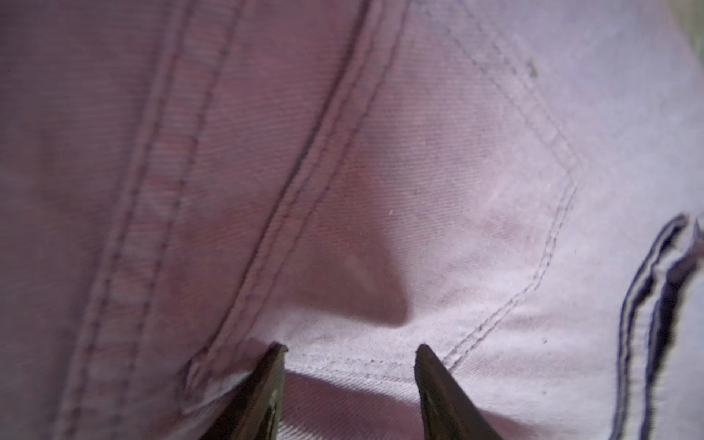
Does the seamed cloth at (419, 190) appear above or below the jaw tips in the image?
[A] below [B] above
[B] above
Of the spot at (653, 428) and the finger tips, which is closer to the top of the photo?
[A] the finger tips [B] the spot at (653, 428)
[A] the finger tips
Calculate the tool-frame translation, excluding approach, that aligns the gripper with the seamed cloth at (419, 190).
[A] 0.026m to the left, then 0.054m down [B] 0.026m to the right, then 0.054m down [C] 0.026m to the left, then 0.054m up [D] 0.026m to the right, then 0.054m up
[D] 0.026m to the right, then 0.054m up
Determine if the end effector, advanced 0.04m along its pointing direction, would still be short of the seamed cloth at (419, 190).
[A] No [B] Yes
[A] No
